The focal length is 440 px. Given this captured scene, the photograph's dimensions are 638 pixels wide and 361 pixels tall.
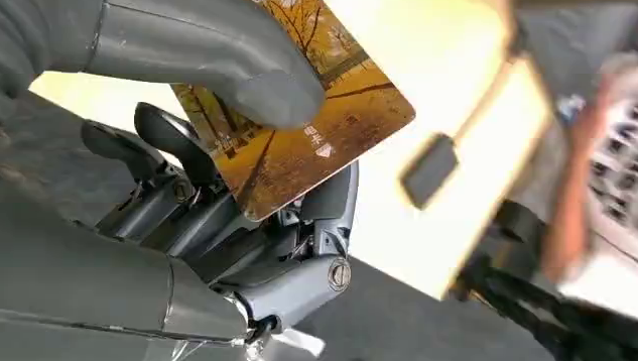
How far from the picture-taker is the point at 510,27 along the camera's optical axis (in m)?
0.47

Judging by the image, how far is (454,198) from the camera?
53.2 centimetres

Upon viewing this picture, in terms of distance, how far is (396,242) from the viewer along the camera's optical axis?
494 millimetres

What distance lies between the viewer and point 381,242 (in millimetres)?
480

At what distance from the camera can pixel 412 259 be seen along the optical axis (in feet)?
1.72

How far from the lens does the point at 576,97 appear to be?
0.60 metres

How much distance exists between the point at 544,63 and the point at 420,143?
19.9 cm

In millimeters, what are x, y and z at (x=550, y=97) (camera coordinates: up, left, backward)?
(109, -303, -570)

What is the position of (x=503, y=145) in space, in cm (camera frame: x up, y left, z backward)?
(4.4, -23.3, -55.5)

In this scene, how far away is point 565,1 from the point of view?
1.301ft

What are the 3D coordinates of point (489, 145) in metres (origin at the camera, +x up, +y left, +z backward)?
(0.043, -0.208, -0.536)

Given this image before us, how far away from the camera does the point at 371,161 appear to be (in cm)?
43.0

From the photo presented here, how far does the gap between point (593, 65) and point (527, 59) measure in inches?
6.30

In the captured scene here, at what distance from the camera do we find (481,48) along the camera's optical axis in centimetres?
45.7
